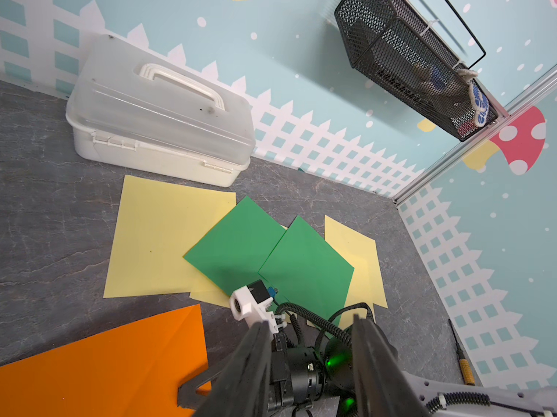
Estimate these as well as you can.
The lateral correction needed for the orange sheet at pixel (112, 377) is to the left.
